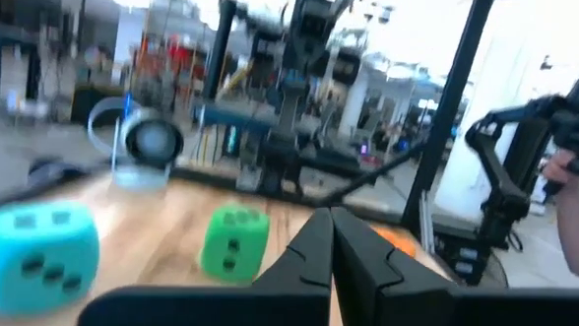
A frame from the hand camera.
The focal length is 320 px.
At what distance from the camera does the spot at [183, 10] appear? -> About 417.4 cm from the camera.
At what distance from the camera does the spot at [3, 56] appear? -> About 355.6 cm from the camera.
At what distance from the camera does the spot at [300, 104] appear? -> About 69.3 cm from the camera.
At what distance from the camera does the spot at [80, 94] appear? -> About 400.2 cm from the camera.
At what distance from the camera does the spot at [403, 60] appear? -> About 398.4 cm from the camera.
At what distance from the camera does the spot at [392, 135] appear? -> About 414.1 cm from the camera.
